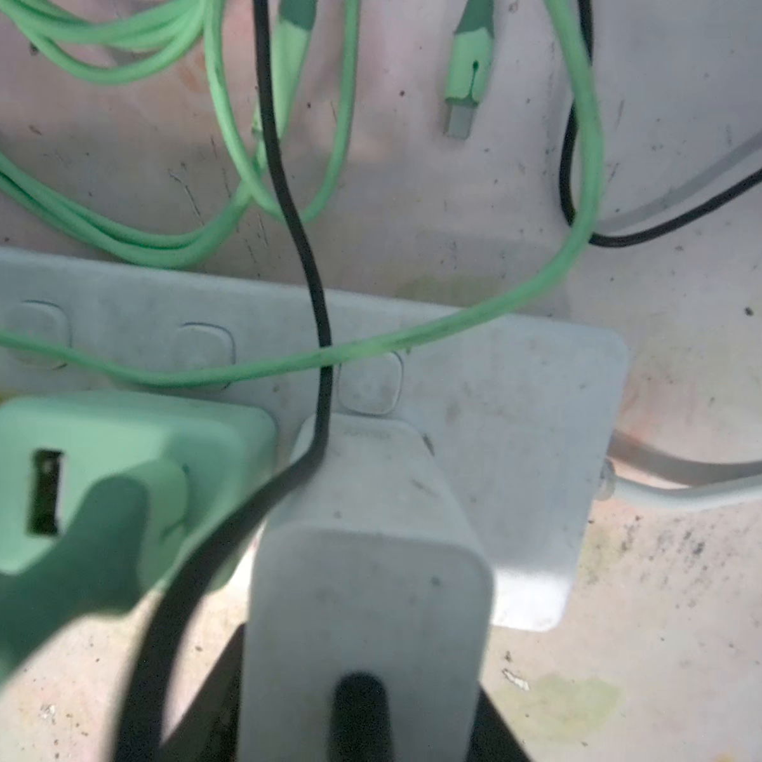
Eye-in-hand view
**To come at the white power strip at (509, 395) from its side facing the gripper, should you approach it from its right or left, in the camera's view?**
left

**If the picture loses rows of pixels from its bottom, does the white power strip at (509, 395) outlast the green plug at (475, 27)?**
no

**If this image were split down the middle into two tiles, which tile would lack the white power strip at (509, 395), right or left?**
left

